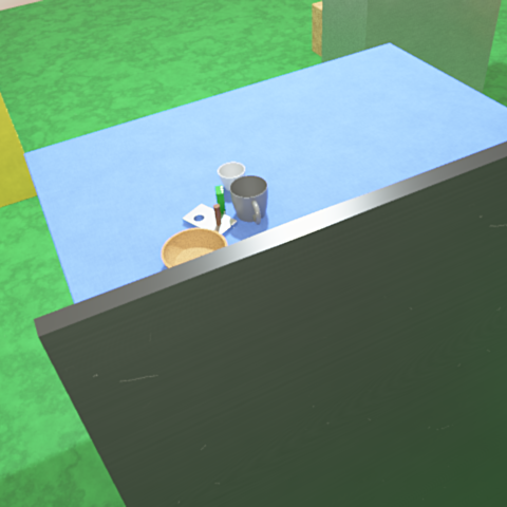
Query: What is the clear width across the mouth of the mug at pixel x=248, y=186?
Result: 0.072 meters
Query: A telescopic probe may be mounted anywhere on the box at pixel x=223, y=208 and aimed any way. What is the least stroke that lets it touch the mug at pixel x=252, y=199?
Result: 0.013 meters
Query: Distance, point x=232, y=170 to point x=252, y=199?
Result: 0.164 meters
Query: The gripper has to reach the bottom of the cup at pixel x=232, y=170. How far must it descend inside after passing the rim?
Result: 0.034 meters
